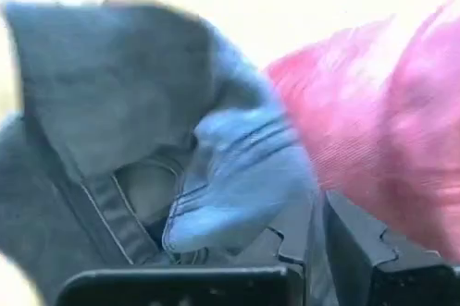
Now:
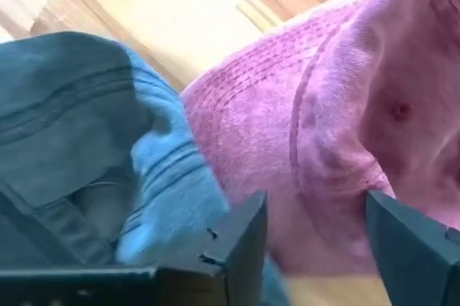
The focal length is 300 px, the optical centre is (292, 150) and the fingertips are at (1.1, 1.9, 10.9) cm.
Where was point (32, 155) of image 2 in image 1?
[96, 119]
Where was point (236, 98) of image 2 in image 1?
[319, 79]
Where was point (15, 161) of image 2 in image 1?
[77, 121]
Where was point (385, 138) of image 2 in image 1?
out of view
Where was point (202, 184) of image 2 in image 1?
[293, 161]
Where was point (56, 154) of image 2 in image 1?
[117, 122]
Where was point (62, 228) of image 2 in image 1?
[105, 204]
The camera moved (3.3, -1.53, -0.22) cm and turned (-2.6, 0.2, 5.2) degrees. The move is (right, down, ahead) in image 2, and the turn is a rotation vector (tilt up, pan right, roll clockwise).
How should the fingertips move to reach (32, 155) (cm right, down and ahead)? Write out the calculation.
In image 1: (96, 119)
Lens distortion: small
Corrected for the turn = (96, 119) rotated by (2.6, -0.2, -5.2) degrees = (91, 123)
Parallax in x = 91 - 32 = 59 px
Pixels from centre = 91 - 292 = -201 px
Depth = (focal length * move right - pixels from centre * move ahead) / parallax = (300 * 3.3 - (-201) * (-0.22)) / 59 = (990 - 44.22) / 59 = 945.78 / 59 = 16.0 cm
Right of the camera = (x - centre x) * depth / focal length = (32 - 292) * 16.0 / 300 = -13.9 cm
Down from the camera = (y - centre y) * depth / focal length = (155 - 150) * 16.0 / 300 = 0.3 cm
From the fingertips = (right, down, depth) - fingertips = (-13.9, 0.3, 16.0) - (1.1, 1.9, 10.9) = (-15.0, -1.6, 5.1) cm
Is that point where the fingertips would close? no
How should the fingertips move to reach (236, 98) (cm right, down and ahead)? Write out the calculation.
In image 1: (319, 79)
Lens distortion: small
Corrected for the turn = (319, 79) rotated by (2.6, -0.2, -5.2) degrees = (311, 62)
Parallax in x = 311 - 236 = 75 px
Pixels from centre = 311 - 292 = 19 px
Depth = (focal length * move right - pixels from centre * move ahead) / parallax = (300 * 3.3 - 19 * (-0.22)) / 75 = (990 - (-4.18)) / 75 = 994.18 / 75 = 13.3 cm
Right of the camera = (x - centre x) * depth / focal length = (236 - 292) * 13.3 / 300 = -2.5 cm
Down from the camera = (y - centre y) * depth / focal length = (98 - 150) * 13.3 / 300 = -2.3 cm
From the fingertips = (right, down, depth) - fingertips = (-2.5, -2.3, 13.3) - (1.1, 1.9, 10.9) = (-3.6, -4.2, 2.4) cm
Is that point where the fingertips would close? no
